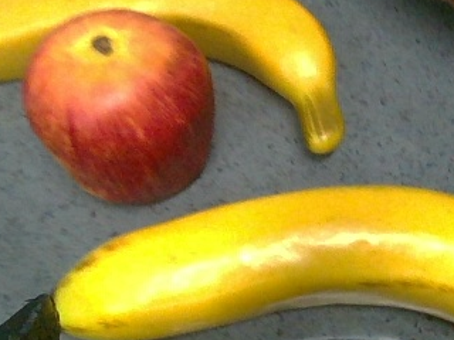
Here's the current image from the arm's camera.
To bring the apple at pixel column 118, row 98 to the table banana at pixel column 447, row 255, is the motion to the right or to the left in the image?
Right
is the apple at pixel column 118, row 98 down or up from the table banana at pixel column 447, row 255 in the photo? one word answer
Up
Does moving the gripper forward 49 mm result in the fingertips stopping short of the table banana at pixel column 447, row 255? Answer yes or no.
Yes
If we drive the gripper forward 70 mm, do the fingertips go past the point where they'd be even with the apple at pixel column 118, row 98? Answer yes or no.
No
